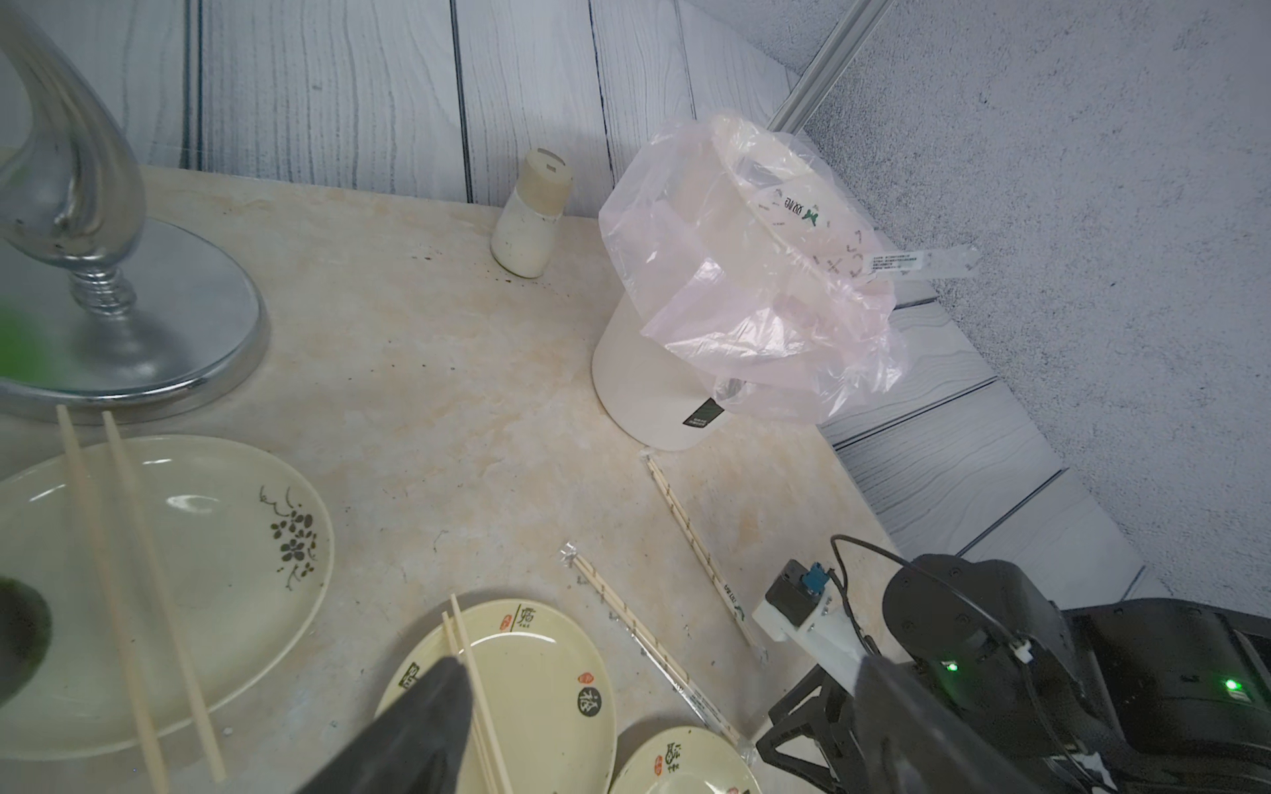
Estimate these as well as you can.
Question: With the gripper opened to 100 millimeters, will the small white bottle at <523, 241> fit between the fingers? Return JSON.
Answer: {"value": true}

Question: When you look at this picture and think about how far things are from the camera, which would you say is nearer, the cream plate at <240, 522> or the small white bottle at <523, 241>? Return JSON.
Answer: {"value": "cream plate"}

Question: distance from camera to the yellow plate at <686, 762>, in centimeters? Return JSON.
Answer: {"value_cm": 32.7}

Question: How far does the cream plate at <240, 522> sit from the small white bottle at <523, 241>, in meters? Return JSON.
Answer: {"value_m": 0.323}

